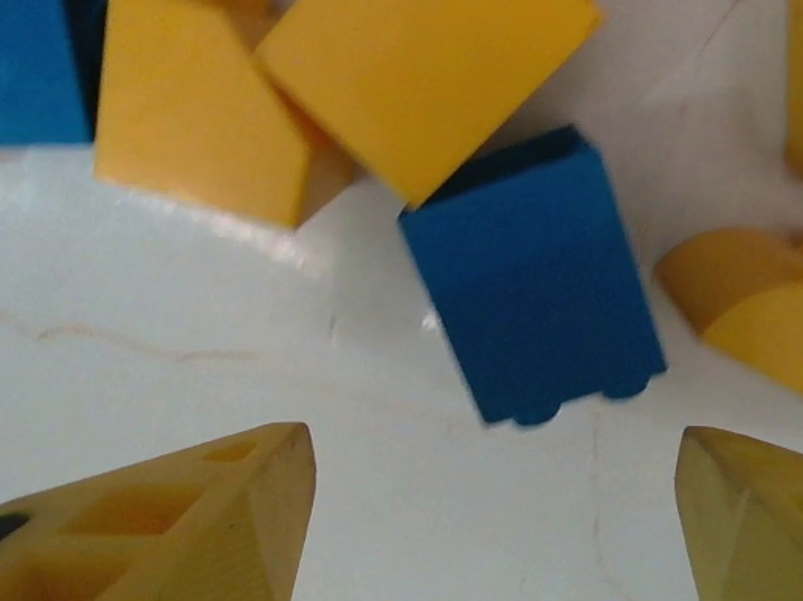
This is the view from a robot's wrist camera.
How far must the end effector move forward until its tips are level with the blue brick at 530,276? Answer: 0.4 in
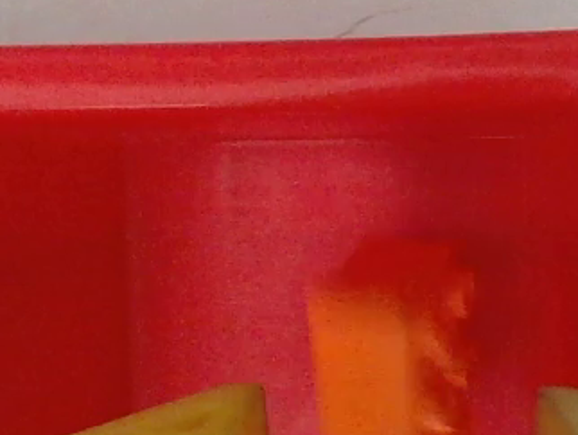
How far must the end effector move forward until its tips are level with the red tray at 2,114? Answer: 0.8 in
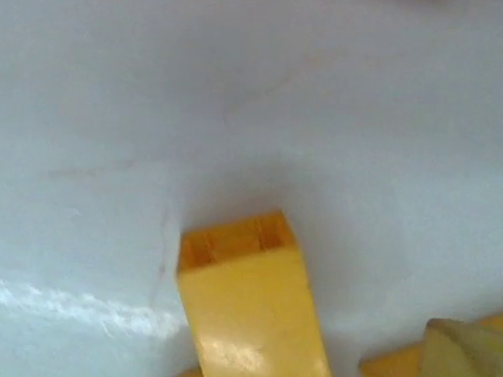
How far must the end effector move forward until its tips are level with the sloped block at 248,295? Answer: 1.4 in
